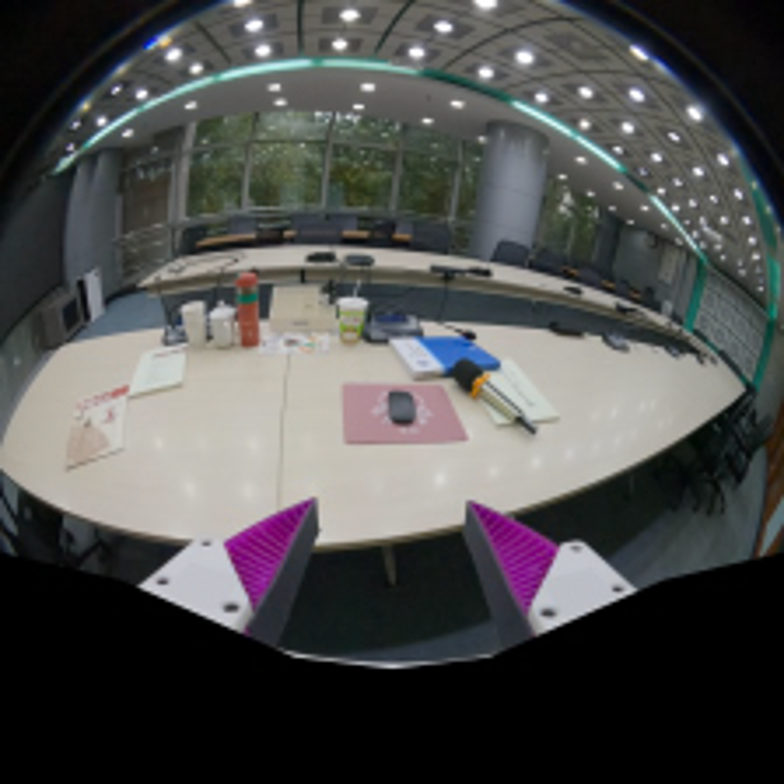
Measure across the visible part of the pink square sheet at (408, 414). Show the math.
True size ~ 25.6 cm
Edges: (344, 414), (456, 414)
Apparent size = 456 - 344 = 112 px
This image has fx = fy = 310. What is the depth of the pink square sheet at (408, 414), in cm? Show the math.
Distance = focal length * true size / apparent size = 310 * 25.6 / 112 = 70.9 cm
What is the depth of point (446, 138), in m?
4.291
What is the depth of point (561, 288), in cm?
259.5
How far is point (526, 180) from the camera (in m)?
3.258
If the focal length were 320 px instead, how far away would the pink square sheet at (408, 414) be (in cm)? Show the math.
Distance = focal length * true size / apparent size = 320 * 25.6 / 112 = 73.1 cm
